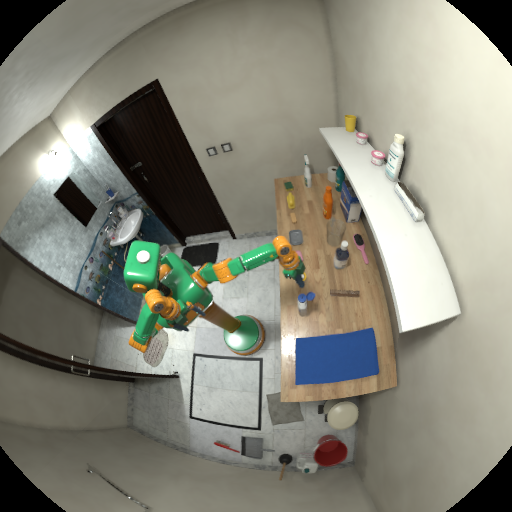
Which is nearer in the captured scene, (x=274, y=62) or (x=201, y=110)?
(x=274, y=62)

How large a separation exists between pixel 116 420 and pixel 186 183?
2.978 metres

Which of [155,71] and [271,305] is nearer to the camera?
[155,71]

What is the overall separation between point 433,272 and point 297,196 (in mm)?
1204

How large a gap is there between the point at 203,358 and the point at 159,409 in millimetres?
935

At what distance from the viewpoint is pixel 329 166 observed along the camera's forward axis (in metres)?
1.564

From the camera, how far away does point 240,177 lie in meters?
1.732

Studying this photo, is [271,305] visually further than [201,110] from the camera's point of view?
Yes

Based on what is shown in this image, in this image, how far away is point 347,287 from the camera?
3.278ft

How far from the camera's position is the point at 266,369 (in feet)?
5.375

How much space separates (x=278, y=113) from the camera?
1.180 meters

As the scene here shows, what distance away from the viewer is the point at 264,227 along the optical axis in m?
2.358

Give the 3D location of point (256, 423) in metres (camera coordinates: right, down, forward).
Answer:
(0.005, 1.603, 1.346)

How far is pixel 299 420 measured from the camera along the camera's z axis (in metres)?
1.286

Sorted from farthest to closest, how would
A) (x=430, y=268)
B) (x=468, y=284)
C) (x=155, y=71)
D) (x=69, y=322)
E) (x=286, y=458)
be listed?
(x=69, y=322)
(x=286, y=458)
(x=155, y=71)
(x=430, y=268)
(x=468, y=284)

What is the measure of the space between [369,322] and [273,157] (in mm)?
1468

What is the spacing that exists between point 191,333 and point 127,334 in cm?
113.3

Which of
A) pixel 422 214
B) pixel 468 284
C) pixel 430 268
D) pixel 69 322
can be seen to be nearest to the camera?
pixel 468 284

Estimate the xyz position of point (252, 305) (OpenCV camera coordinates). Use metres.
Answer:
(-0.038, 0.536, 2.035)

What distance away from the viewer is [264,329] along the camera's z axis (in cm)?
180.9

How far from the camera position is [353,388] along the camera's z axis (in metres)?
0.707

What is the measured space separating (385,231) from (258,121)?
1.276 metres

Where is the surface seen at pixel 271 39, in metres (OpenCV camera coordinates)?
(0.101, -1.411, 0.667)
